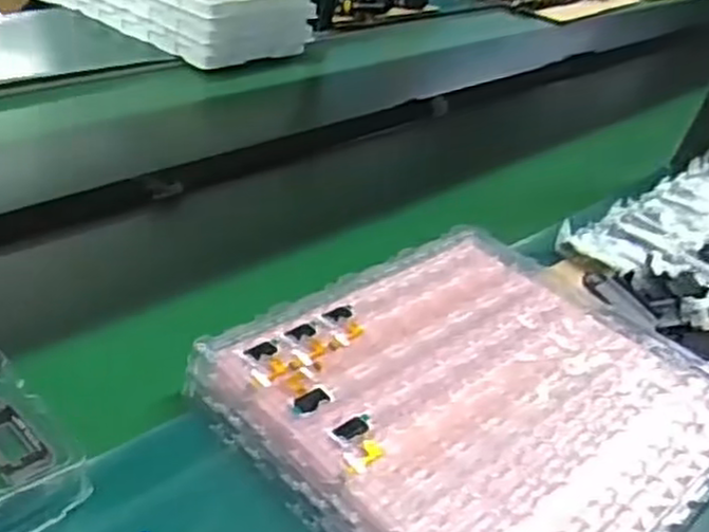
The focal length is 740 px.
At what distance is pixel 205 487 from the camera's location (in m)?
0.52

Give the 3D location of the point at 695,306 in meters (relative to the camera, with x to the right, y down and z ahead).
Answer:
(0.320, 0.042, 0.829)

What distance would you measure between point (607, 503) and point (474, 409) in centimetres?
10.4

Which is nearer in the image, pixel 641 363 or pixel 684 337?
pixel 641 363

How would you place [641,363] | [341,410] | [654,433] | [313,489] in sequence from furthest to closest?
1. [641,363]
2. [654,433]
3. [341,410]
4. [313,489]

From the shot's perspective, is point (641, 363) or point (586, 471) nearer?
point (586, 471)

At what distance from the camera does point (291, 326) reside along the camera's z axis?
60.5 centimetres

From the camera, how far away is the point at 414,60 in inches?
66.74

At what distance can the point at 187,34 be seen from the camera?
1219mm

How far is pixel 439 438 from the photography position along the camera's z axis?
0.56m

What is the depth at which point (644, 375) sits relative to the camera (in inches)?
27.09

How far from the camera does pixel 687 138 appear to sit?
1155 mm

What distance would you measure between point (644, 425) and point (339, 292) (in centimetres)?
25.1

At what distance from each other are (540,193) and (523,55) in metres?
0.81

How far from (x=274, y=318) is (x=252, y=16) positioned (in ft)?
2.55

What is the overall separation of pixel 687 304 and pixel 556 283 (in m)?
0.13

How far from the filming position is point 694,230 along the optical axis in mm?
981

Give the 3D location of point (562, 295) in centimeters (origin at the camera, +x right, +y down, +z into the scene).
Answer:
(18.5, 3.0, 77.0)

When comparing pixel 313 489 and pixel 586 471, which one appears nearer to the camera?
pixel 313 489

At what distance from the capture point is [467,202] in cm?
114.0

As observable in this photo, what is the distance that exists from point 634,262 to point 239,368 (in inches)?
19.47

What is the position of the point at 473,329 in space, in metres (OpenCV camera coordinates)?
(0.094, 0.056, 0.676)

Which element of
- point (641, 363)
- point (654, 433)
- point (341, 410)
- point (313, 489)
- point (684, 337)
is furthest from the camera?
point (684, 337)
